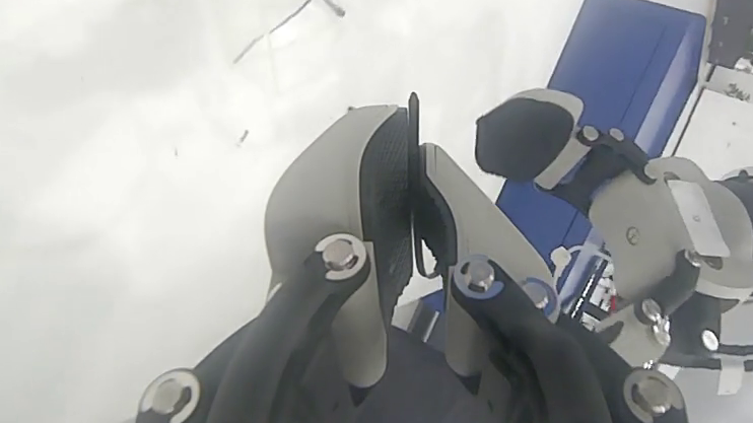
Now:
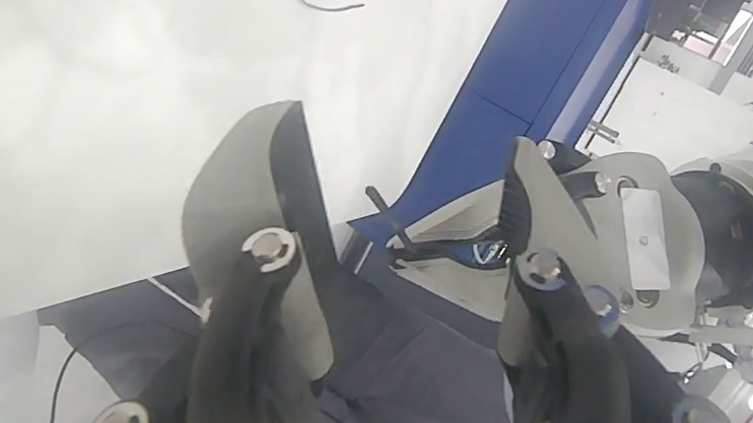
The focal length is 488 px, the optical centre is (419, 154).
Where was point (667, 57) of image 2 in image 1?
[734, 85]
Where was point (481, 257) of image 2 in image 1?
hidden
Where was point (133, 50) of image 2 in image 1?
[227, 191]
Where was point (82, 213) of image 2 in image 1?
[189, 328]
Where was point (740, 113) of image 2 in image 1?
out of view
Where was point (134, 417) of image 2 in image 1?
on the gripper
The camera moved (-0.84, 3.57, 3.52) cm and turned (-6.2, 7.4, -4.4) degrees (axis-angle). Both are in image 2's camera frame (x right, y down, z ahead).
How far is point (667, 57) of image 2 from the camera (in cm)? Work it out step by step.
Same point in image 1: (734, 85)
Lens distortion: small
Corrected for the turn = (734, 85) rotated by (6.2, -7.4, 4.4) degrees = (662, 58)
Shift in x = 662 - 667 = -5 px, too small to triangulate
Depth by eye ~ 655.6 cm
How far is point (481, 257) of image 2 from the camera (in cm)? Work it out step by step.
Same point in image 1: hidden, so can't triangulate
Depth by eye ~ 16.8 cm
